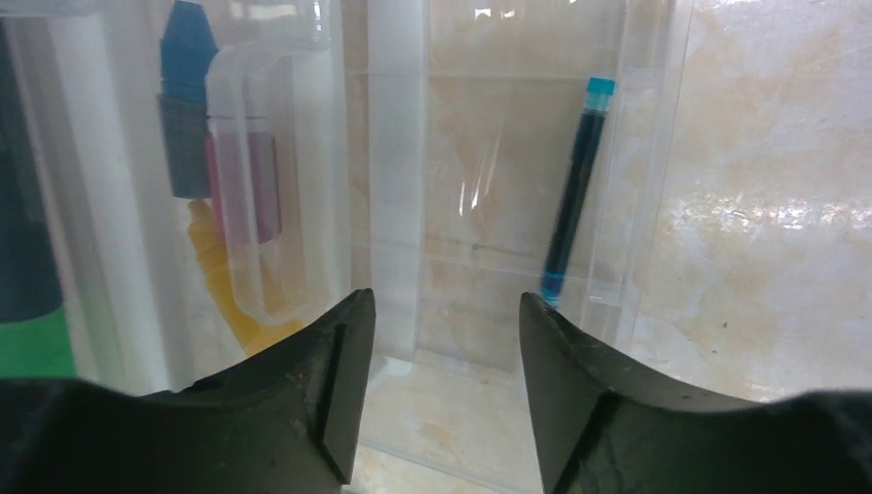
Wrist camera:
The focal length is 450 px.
Question: tcp to the blue pen at (601, 86) along the approach axis, how far
Options: 0.035 metres | 0.072 metres
Answer: 0.072 metres

Question: so is the blue pen at (601, 86) left of the tool tip or what
Options: No | Yes
Answer: No

